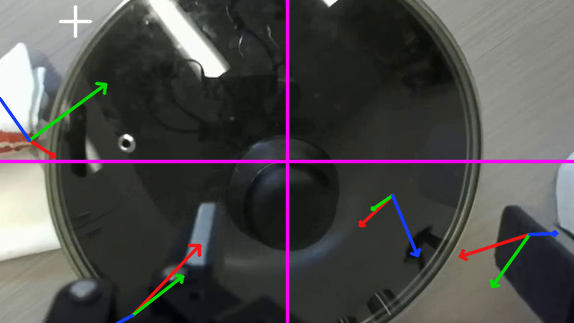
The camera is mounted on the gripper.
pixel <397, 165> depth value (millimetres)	317
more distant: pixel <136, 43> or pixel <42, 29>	pixel <42, 29>
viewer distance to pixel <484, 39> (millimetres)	393
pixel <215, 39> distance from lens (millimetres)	266
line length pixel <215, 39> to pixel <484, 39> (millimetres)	229
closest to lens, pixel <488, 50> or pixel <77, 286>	pixel <77, 286>
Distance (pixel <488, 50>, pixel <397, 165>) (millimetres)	146
